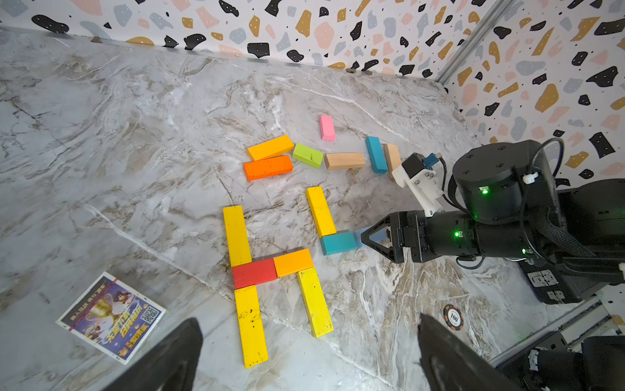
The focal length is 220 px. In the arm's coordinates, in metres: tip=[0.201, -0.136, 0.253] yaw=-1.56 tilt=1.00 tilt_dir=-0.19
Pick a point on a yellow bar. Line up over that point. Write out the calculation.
Yellow bar: at (246, 295)
Where the gripper would land: (256, 331)
Offset right in the picture: about -0.019 m
Offset up in the picture: about 0.041 m
Picture right, in the arm's axes = (cos(yaw), sin(yaw)) = (cos(-1.56), sin(-1.56)) = (0.011, -1.000)
Picture up, in the arm's axes = (-sin(yaw), cos(yaw)) = (1.000, 0.011)
Move = offset right * picture right + offset up * picture up = -0.019 * (0.011, -1.000) + 0.041 * (1.000, 0.011) = (0.041, 0.019) m
Target = tip + move = (0.201, -0.136) + (0.041, 0.019) = (0.242, -0.117) m
Length of the move = sqrt(0.041^2 + 0.019^2) = 0.045 m
Lined up already (within 0.02 m)? 0.045 >= 0.02, so no
